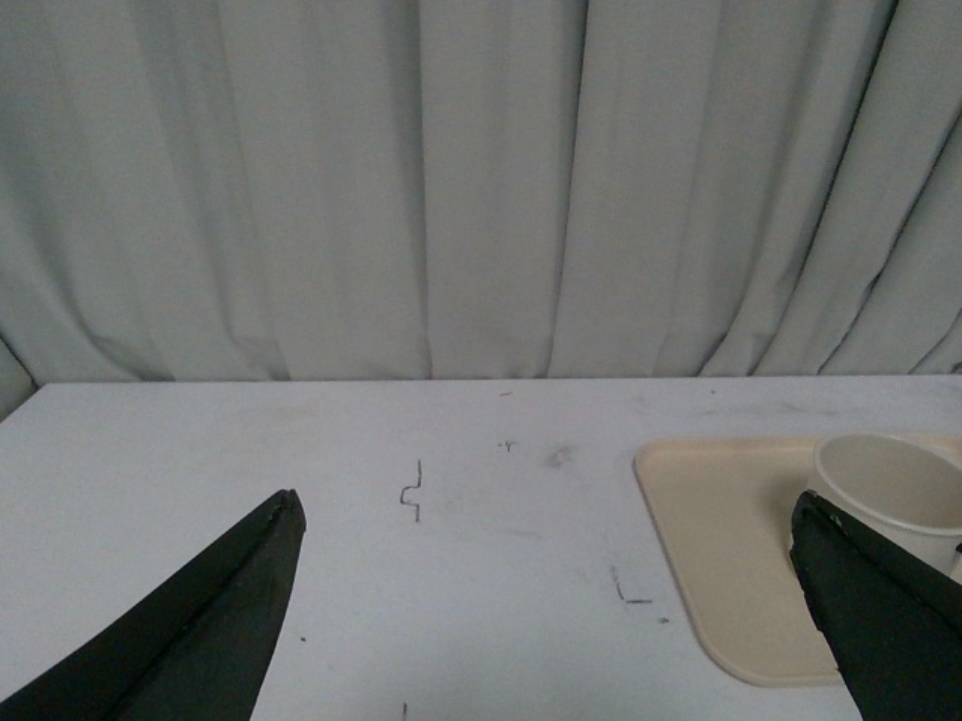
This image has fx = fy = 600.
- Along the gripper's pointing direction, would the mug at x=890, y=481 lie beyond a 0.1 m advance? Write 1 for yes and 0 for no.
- 1
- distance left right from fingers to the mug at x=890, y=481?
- Right 27.0 cm
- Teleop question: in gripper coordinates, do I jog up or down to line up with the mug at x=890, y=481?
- Down
